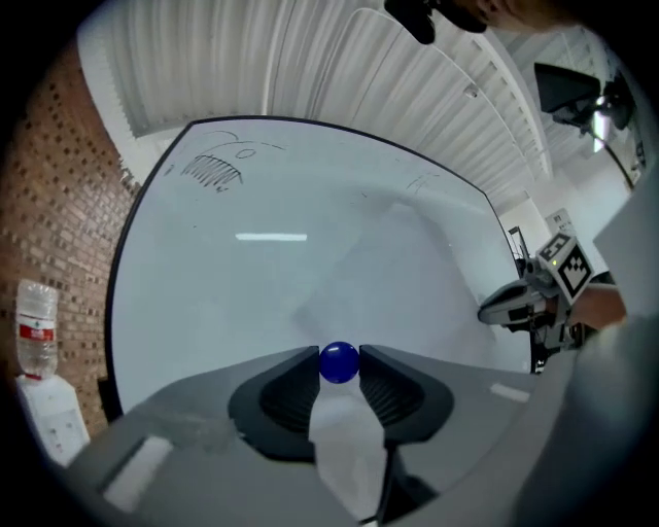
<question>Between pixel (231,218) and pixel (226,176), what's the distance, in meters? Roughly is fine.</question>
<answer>0.09 m</answer>
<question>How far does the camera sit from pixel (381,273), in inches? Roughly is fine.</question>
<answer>9 in</answer>
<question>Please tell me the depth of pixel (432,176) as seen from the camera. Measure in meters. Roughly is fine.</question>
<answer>0.39 m</answer>
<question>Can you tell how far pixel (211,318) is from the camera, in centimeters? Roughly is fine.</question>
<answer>14 cm</answer>
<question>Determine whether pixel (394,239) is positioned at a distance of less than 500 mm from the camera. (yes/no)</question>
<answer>yes</answer>
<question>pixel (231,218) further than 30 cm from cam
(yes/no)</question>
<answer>no</answer>
